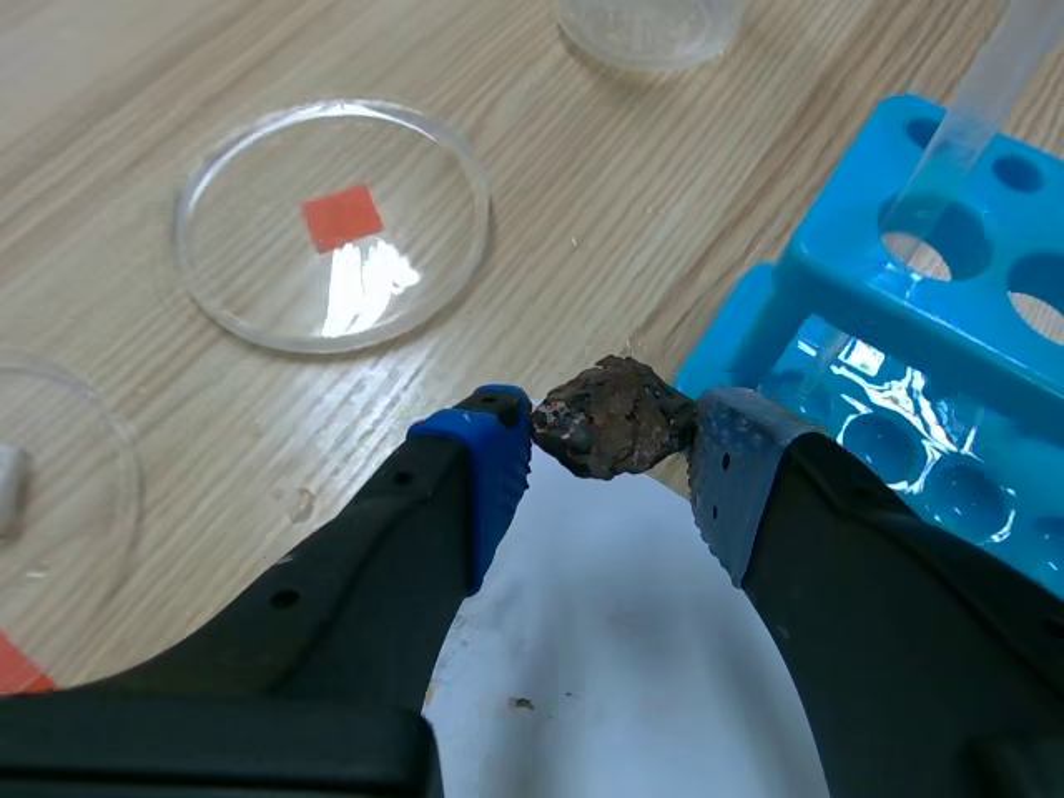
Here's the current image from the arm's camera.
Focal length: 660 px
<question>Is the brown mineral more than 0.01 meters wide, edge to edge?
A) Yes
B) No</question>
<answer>A)</answer>
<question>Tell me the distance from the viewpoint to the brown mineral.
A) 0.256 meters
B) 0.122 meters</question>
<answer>B)</answer>
